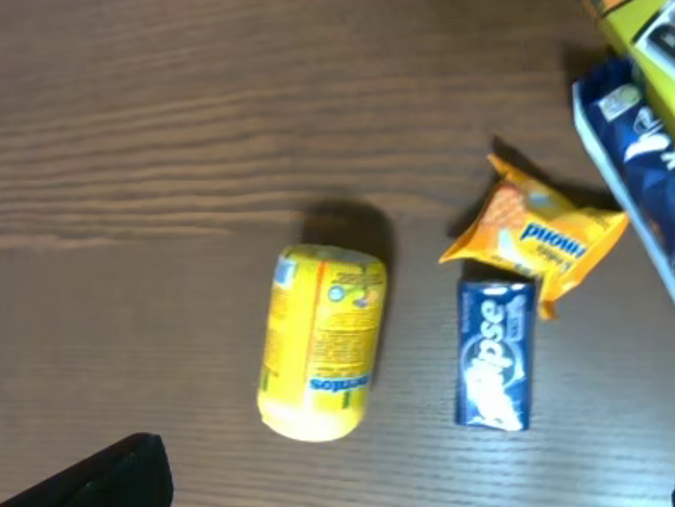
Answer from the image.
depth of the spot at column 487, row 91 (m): 0.283
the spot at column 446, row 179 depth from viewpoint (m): 0.294
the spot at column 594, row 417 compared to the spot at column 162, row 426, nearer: spot at column 594, row 417
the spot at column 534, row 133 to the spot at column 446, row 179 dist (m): 0.052
